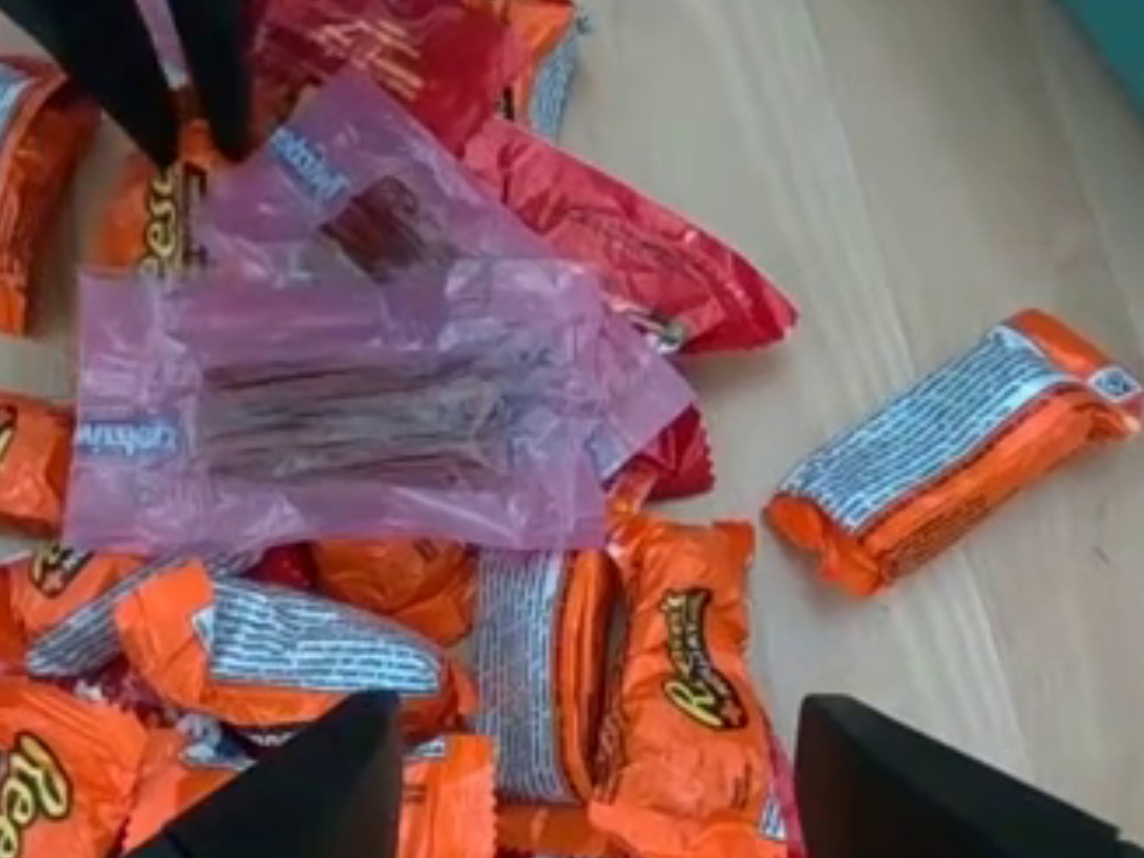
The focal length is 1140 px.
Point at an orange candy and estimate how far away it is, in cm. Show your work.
Location: (1033, 400)
Opposite edges: (793, 546), (1104, 357)
Apparent size = √((1104 - 793)² + (546 - 357)²) = 364 px
Real size ≈ 7.5 cm
Distance from the camera = focal length · real size / apparent size = 1140 · 7.5 / 364 = 23.5 cm
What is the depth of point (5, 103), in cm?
27.5
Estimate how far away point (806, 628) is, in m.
0.241
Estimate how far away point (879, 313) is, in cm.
25.4
